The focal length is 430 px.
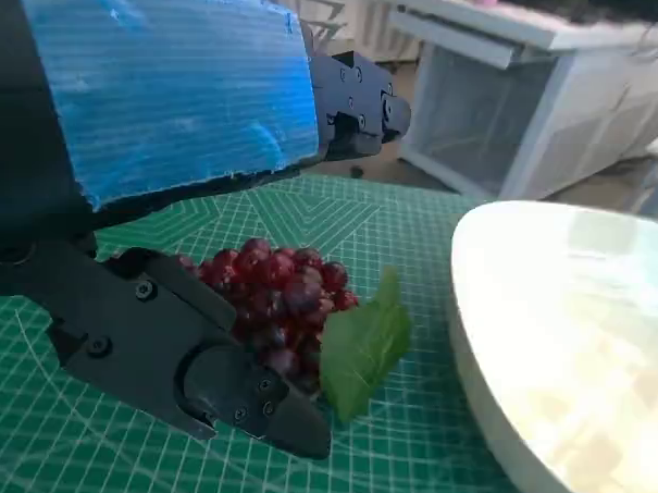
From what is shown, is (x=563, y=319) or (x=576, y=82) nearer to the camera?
(x=563, y=319)

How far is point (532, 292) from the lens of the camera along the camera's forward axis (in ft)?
1.04

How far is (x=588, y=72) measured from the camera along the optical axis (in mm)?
1691

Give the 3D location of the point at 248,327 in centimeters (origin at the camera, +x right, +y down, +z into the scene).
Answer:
(-4.0, 4.0, 21.0)

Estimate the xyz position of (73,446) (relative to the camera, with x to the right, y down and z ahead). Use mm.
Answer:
(-112, 88, 183)

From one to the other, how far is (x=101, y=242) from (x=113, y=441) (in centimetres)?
14.9

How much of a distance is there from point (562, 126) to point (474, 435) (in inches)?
77.99

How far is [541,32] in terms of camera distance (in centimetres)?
142.6

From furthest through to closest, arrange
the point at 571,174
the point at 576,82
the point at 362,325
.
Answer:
the point at 571,174 → the point at 576,82 → the point at 362,325

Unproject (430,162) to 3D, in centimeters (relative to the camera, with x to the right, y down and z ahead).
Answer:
(55.6, -46.1, 235.8)

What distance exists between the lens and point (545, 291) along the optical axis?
0.32m

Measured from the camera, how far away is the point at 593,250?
1.071 ft

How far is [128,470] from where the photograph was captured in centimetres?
17.9

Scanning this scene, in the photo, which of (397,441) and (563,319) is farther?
(563,319)

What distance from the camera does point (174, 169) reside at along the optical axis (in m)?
0.06

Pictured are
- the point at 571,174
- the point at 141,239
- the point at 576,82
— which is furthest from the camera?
the point at 571,174

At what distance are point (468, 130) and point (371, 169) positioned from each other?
560 mm

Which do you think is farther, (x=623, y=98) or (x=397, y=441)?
(x=623, y=98)

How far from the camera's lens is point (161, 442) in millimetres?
190

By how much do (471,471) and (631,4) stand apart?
2315mm

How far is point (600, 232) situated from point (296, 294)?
0.836ft

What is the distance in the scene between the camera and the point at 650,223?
12.41 inches

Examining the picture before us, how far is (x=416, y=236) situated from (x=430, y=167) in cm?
210.9
